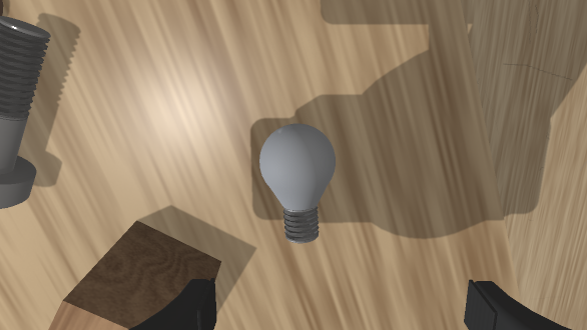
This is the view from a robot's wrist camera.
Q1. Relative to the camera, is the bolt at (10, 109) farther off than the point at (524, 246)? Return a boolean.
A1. False

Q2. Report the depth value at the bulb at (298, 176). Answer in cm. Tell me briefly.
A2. Relative to the camera, the bulb at (298, 176) sits at a depth of 13.7 centimeters.

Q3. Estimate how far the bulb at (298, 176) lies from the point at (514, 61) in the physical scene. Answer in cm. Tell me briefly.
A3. distance from the point at (514, 61) to the bulb at (298, 176) is roughly 10.2 centimeters

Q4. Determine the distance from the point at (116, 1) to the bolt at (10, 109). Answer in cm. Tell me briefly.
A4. As the crow flies, the point at (116, 1) to the bolt at (10, 109) is 5.3 centimeters.

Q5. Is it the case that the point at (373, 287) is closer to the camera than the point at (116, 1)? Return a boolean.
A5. False

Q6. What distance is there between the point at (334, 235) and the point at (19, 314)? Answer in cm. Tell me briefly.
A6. The point at (334, 235) and the point at (19, 314) are 14.8 centimeters apart.

